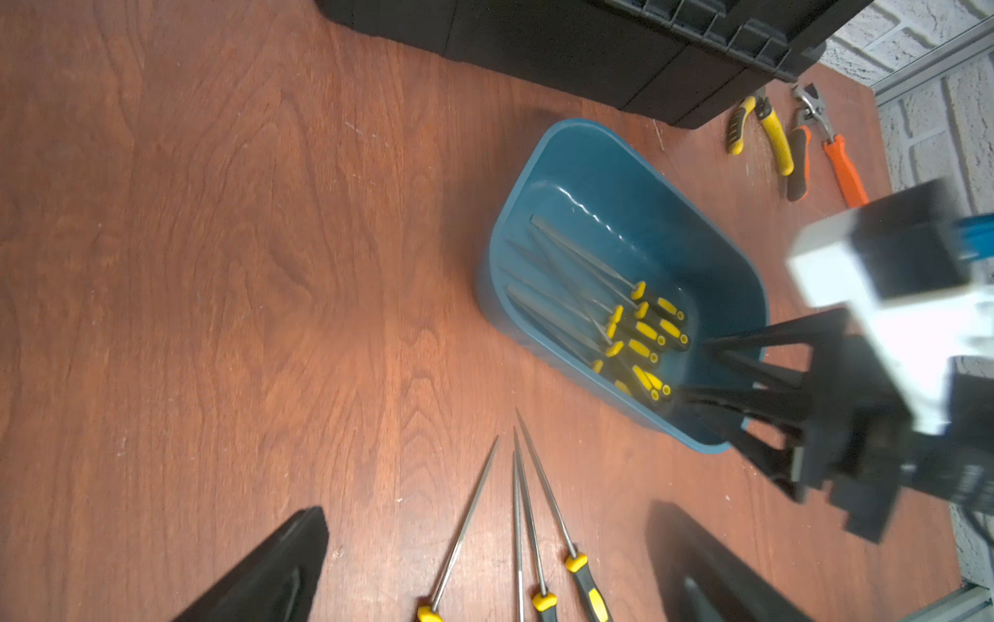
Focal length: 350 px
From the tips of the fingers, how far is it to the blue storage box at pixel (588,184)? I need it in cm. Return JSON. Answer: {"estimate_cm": 27.5}
